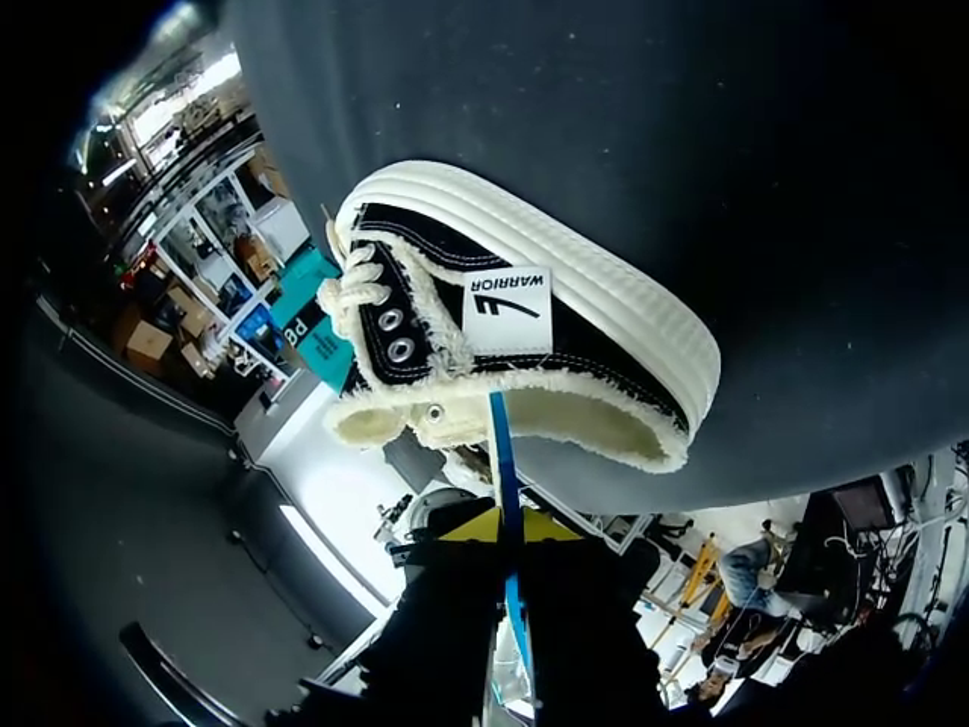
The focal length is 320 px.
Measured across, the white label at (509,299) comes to 32 mm.
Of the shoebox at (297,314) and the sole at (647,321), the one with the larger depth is the shoebox.
